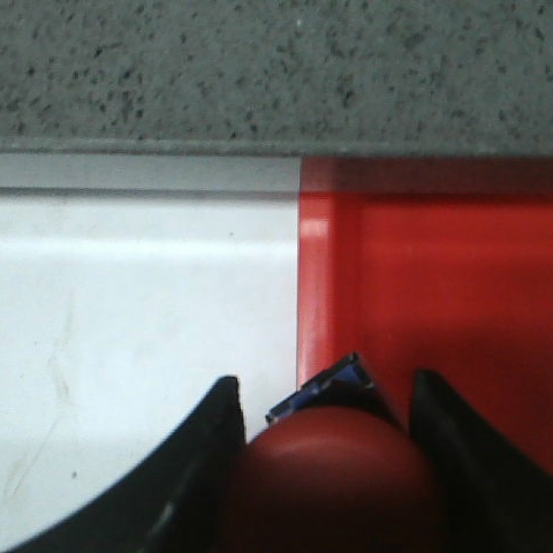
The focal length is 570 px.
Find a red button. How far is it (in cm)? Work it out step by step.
Pixel: (335, 479)
Edges: (234, 479), (433, 479)
Apparent size = 433 - 234 = 199 px
Real size ≈ 3.1 cm
Depth = focal length × real size / apparent size = 570 × 3.1 / 199 = 8.9 cm
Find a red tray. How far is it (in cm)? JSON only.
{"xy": [512, 312], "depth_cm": 23.1}
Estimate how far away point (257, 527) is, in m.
0.083
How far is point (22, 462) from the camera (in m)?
0.238
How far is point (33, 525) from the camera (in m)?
0.234
